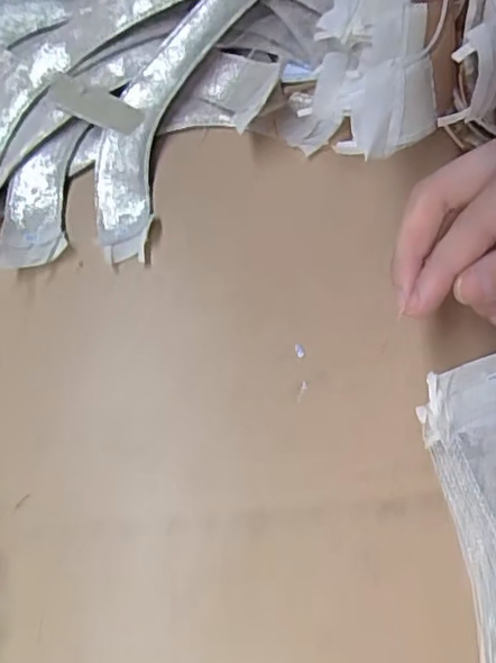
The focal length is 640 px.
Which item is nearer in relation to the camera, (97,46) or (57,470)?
(57,470)

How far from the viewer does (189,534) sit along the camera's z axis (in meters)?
0.286

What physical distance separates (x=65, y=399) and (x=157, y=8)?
200 mm

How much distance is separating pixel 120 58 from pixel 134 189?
0.067 meters

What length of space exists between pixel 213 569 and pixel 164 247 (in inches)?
6.32

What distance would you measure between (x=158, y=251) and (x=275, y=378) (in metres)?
0.090

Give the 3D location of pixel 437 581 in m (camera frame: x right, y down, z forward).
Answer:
(0.084, 0.112, 0.275)

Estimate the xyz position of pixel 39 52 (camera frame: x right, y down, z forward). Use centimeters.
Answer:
(-10.6, -14.2, 34.7)

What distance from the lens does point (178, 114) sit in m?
0.354

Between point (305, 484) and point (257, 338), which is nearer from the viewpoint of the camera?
point (305, 484)

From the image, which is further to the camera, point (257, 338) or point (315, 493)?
point (257, 338)

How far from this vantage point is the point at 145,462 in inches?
11.93

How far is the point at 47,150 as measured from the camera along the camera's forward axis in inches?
13.72

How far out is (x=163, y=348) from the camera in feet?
1.059

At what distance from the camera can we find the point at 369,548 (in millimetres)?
281

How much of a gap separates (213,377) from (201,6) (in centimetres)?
18.4

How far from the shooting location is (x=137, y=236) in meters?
0.339

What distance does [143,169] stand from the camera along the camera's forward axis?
1.134 ft

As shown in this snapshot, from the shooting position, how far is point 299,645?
0.273 m

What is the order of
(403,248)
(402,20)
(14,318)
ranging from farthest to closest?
1. (14,318)
2. (402,20)
3. (403,248)

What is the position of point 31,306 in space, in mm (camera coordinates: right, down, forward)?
(-109, -12, 336)

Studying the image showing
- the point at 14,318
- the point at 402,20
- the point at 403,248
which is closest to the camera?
the point at 403,248

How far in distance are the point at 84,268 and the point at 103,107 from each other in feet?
0.272
